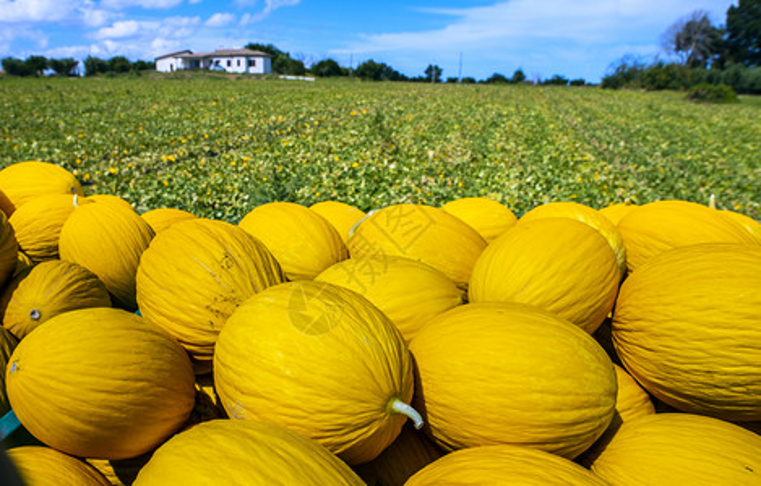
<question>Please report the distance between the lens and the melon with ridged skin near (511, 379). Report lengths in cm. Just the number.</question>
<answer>57.1</answer>
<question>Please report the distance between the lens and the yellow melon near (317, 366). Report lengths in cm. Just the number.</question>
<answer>56.8</answer>
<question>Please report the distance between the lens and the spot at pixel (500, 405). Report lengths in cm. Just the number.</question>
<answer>57.1</answer>
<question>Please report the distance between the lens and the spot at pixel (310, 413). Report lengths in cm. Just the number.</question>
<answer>56.8</answer>
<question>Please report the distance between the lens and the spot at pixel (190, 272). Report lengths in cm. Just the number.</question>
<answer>59.4</answer>
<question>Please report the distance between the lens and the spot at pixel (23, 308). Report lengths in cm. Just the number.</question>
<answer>60.8</answer>
